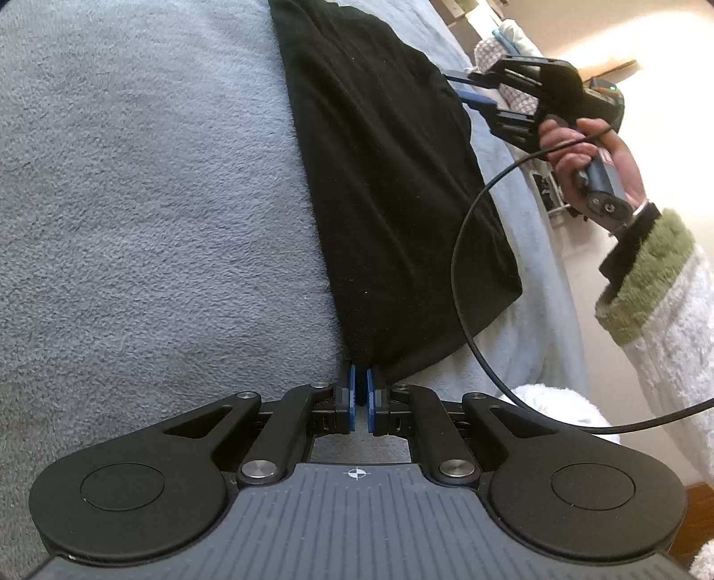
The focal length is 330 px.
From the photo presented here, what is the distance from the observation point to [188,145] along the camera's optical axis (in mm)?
111

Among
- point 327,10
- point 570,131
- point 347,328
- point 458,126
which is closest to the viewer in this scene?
point 347,328

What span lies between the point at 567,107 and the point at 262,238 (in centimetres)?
29.2

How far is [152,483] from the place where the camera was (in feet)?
0.162

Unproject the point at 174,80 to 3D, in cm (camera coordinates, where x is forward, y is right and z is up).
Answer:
(10.7, -8.1, 9.4)

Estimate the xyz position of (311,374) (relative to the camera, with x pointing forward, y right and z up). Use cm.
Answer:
(13.3, -1.9, -3.2)

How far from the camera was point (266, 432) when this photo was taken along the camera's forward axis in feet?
0.248

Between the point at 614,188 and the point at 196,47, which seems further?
the point at 614,188

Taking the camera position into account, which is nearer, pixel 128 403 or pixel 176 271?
pixel 128 403

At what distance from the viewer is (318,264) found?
0.149 m

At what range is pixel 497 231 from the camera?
0.274m

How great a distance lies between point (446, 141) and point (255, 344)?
0.765 feet

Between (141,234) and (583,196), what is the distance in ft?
0.969

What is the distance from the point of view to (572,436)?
0.215 ft

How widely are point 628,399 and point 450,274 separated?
162.7 centimetres

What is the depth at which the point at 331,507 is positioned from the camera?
5.1 cm

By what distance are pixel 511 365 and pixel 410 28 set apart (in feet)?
1.518

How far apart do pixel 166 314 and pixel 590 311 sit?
1852 mm

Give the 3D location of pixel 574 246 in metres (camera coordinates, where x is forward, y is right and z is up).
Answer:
(1.467, 1.121, 0.255)

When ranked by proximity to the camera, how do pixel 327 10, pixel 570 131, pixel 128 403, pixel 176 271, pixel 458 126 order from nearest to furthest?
pixel 128 403
pixel 176 271
pixel 327 10
pixel 570 131
pixel 458 126

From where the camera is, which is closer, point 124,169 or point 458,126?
point 124,169

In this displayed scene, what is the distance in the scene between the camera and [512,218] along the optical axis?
37.8 centimetres

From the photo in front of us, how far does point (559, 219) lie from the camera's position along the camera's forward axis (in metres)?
1.477
